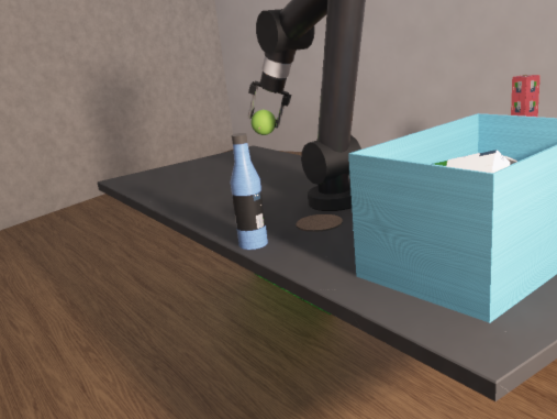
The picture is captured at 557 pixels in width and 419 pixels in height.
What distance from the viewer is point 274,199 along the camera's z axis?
148.6cm

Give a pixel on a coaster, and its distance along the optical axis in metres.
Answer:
(319, 222), 1.266 metres

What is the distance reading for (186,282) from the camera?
285.2 cm

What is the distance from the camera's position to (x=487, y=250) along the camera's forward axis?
2.507ft

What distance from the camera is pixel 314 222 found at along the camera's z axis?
1.27 m

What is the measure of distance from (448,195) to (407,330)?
7.93 inches

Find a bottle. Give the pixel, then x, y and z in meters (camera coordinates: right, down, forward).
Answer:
(247, 197), at (-0.061, -0.023, 1.133)

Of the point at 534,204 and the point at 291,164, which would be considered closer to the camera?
the point at 534,204

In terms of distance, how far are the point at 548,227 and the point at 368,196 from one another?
282 mm

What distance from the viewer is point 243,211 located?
1144 mm

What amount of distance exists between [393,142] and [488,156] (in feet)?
0.61

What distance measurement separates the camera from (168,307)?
260.4 cm

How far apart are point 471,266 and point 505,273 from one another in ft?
0.17

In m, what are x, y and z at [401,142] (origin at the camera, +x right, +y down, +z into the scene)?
(0.216, -0.118, 0.996)

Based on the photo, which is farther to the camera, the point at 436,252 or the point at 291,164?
the point at 291,164

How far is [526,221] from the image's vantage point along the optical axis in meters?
0.81

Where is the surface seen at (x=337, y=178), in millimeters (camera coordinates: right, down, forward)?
(141, -72, 1345)

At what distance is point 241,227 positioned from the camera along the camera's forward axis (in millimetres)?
1159
